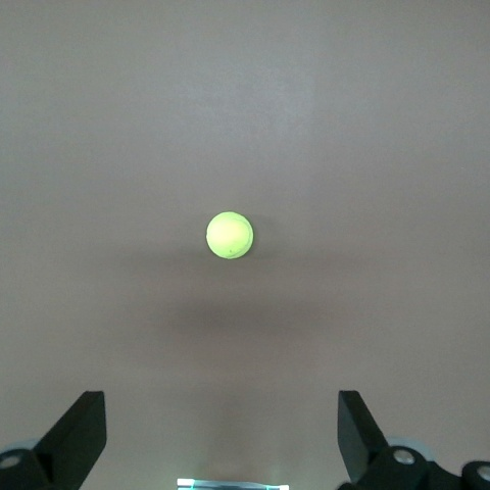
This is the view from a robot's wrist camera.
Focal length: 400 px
### Robot, how far forward along the tool axis is the tennis ball @ <230, 234> from your fingertips (millimetres)? A rough figure will do.
383 millimeters

### What's the vertical misalignment between the gripper heading and the tennis ball @ <230, 234>, seen in the wrist cam (millimetres)? A rough figure will do.
up 50 millimeters

